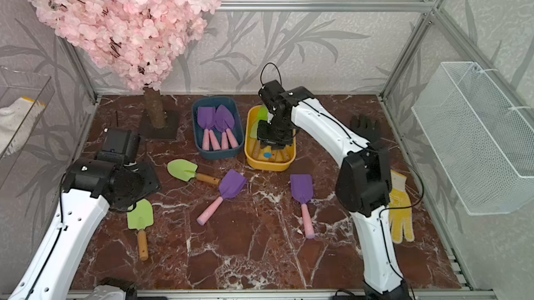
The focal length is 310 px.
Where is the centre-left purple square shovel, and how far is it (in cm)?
(216, 145), 104.1 cm
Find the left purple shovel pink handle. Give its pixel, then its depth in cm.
(205, 116), 113.2 cm
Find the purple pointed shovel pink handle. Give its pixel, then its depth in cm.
(224, 118), 113.5 cm
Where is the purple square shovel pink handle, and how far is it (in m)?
(232, 185), 0.971 m
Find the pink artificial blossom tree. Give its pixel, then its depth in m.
(133, 6), 0.649 m
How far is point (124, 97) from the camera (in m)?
1.241
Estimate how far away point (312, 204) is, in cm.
93.6
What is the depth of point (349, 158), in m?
0.573
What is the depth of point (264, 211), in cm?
92.2
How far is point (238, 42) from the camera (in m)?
1.102
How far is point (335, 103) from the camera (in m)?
1.207
